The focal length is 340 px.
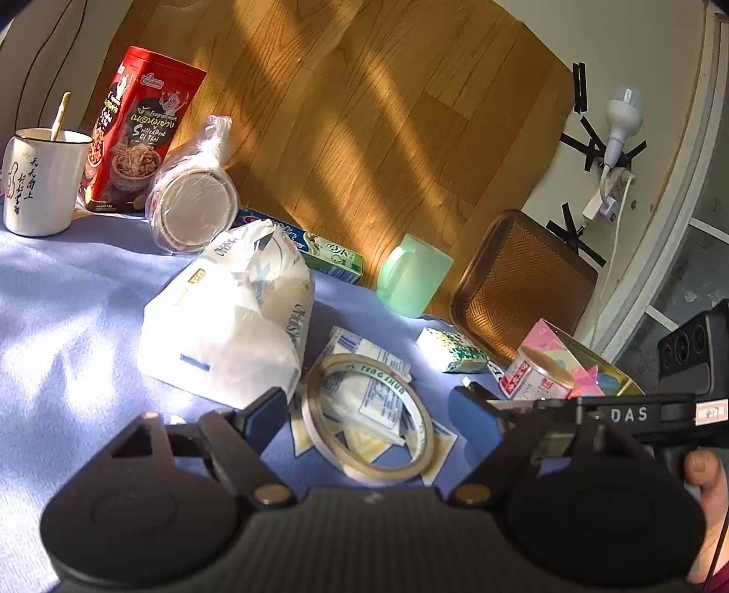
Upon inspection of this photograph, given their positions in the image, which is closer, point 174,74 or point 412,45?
point 174,74

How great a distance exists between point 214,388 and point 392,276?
33.1 centimetres

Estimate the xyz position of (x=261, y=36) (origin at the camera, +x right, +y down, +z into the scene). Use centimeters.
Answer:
(-15.9, -39.0, 34.0)

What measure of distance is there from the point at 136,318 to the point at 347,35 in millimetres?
458

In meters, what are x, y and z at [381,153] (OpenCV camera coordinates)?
(0.012, -0.238, 0.467)

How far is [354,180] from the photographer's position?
0.482 m

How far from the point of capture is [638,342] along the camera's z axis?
0.665 m

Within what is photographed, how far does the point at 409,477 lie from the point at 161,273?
0.240 metres

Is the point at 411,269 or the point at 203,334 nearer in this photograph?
the point at 203,334

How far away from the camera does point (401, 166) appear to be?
0.483 m

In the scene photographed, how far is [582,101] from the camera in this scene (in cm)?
47.1

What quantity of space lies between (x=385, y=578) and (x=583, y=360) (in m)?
0.670

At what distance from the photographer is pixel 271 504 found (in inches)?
2.23

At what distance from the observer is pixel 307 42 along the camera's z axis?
36.1 cm

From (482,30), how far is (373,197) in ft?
1.142

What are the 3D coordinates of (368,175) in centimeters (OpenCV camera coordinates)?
(-0.7, -20.6, 48.2)

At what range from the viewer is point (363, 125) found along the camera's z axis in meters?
0.443

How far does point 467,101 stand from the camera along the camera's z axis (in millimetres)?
442

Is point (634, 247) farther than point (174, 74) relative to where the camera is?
Yes

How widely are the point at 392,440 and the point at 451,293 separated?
41.7cm

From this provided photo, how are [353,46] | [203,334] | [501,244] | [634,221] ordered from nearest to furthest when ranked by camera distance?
[203,334]
[353,46]
[501,244]
[634,221]

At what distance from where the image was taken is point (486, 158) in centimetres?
49.6

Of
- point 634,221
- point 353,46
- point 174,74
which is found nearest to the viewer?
point 174,74
